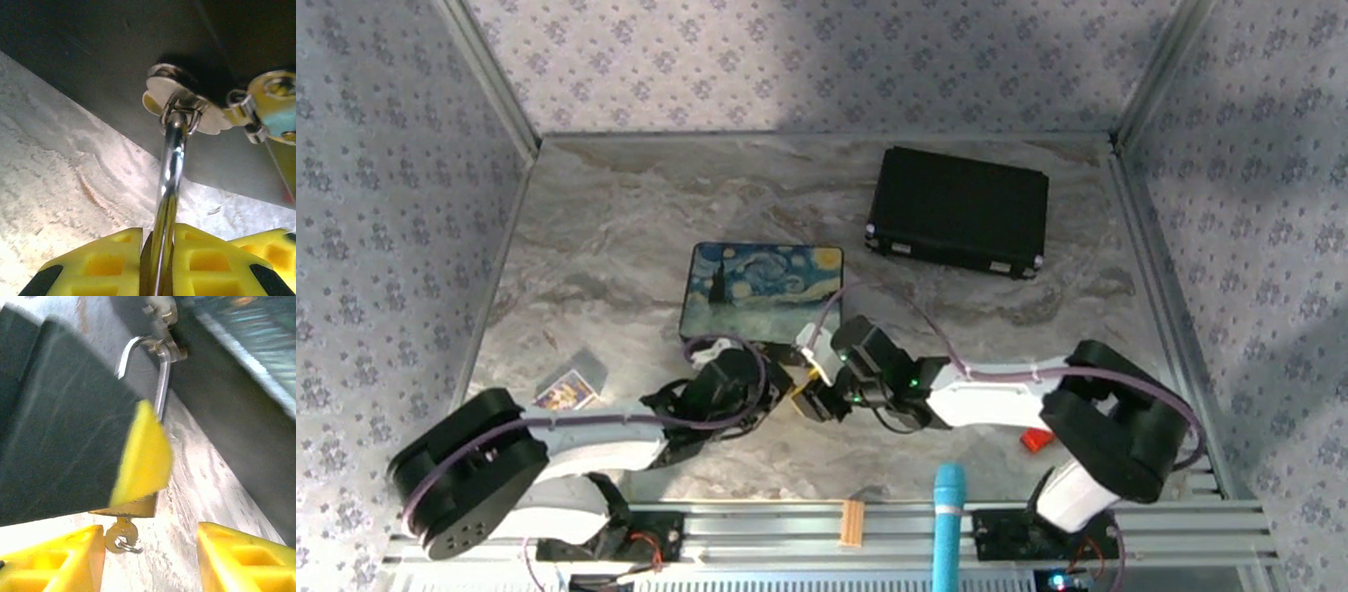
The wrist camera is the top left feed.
the spot at pixel x=110, y=134 vs the spot at pixel x=199, y=217 farther - The spot at pixel x=199, y=217.
the spot at pixel x=137, y=172 vs the spot at pixel x=86, y=129 farther - The spot at pixel x=137, y=172.
estimated 3D distance, the spot at pixel x=199, y=217 to the spot at pixel x=6, y=265 - 139 millimeters.
depth of the spot at pixel x=62, y=87 - 87 millimeters.
